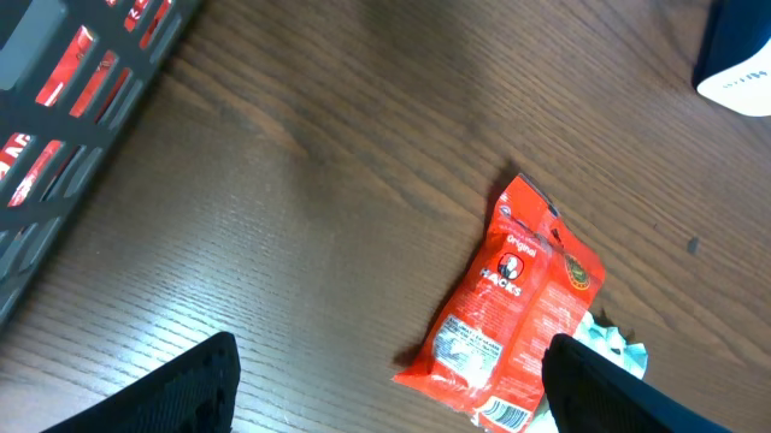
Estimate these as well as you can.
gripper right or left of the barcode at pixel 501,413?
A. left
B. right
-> A.
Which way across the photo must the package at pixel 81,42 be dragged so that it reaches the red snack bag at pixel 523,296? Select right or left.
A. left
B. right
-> B.
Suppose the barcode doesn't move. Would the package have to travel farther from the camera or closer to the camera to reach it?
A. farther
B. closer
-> A.
